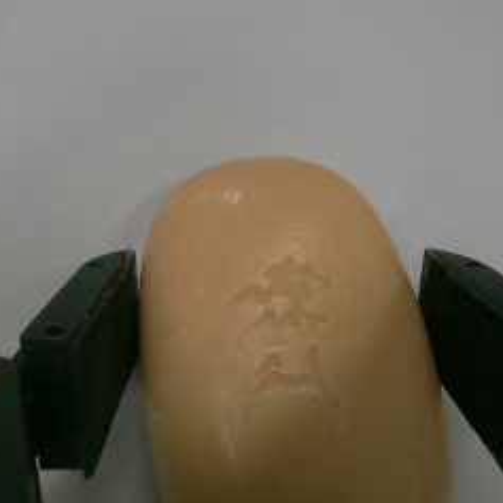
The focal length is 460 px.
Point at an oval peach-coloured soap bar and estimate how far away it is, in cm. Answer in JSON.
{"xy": [293, 391], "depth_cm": 7.3}
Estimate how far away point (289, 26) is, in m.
0.15
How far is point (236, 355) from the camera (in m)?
0.08
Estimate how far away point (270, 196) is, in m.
0.09
